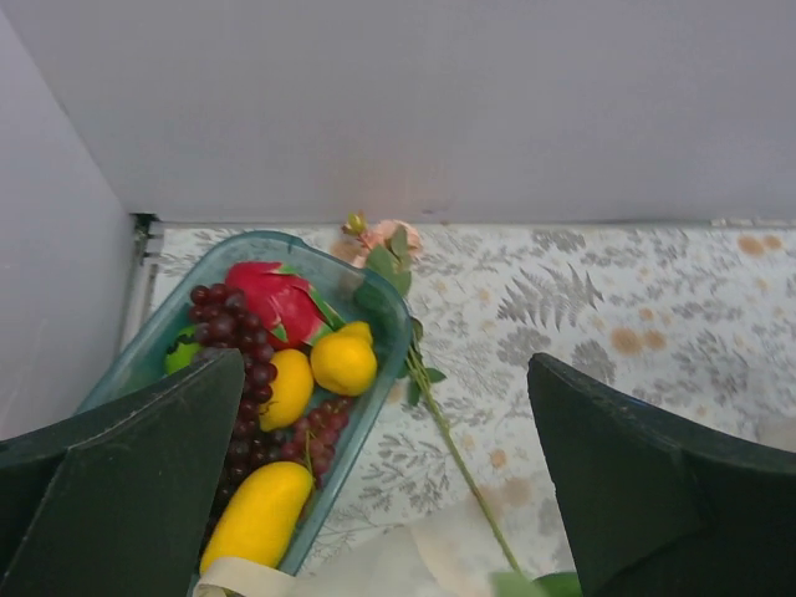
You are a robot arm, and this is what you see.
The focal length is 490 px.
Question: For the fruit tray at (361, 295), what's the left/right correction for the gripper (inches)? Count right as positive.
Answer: -1.2

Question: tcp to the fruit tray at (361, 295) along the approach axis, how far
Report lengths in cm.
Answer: 28.6

